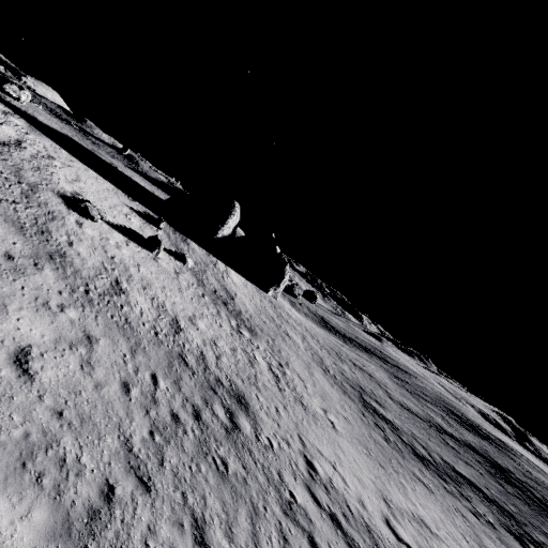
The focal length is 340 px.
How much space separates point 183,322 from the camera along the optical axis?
20.2 metres

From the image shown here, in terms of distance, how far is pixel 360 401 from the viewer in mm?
32936

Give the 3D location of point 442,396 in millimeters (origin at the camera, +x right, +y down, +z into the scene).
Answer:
(35868, 26038, 72030)

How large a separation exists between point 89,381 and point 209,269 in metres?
25.4

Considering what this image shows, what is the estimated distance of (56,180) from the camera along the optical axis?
73.3ft

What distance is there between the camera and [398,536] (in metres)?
15.6

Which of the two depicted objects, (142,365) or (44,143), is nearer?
(142,365)

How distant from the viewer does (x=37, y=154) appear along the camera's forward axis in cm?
2354

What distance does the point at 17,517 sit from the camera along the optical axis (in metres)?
6.52

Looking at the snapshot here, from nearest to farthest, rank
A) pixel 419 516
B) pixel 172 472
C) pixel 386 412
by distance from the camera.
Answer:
pixel 172 472 → pixel 419 516 → pixel 386 412

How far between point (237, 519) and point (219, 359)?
10003mm

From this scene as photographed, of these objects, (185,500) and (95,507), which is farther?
(185,500)

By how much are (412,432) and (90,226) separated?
34.1m

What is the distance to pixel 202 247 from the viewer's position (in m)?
40.7

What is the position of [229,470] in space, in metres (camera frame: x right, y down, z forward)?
(-1.48, 6.67, 11.84)

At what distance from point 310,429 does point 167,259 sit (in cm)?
1664

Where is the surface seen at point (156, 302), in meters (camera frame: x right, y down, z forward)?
(-6.59, 1.61, 19.69)

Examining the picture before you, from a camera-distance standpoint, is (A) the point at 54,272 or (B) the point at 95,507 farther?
(A) the point at 54,272

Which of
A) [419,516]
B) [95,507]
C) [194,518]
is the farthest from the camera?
[419,516]

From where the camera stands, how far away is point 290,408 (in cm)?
2077

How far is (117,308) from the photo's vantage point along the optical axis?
15.7m

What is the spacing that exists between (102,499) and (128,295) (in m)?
11.0

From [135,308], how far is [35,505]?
1075 cm
